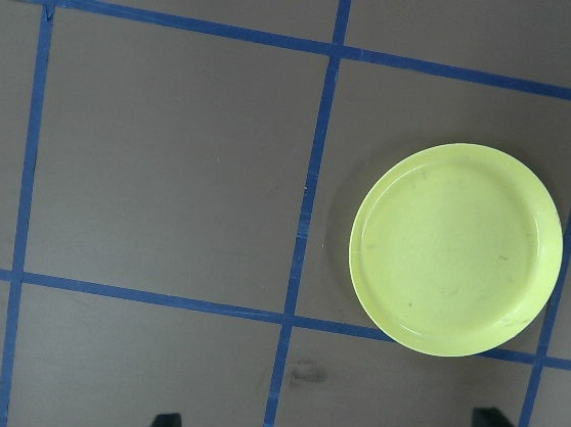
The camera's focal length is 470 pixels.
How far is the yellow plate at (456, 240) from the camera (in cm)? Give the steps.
True size ≈ 18.3 cm
Edge pixels: (349, 250), (561, 250)
Apparent size = 561 − 349 = 212 px
Depth = focal length × true size / apparent size = 470 × 18.3 / 212 = 40.6 cm
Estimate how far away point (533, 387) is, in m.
0.437
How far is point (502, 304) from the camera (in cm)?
42.0
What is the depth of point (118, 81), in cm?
39.5
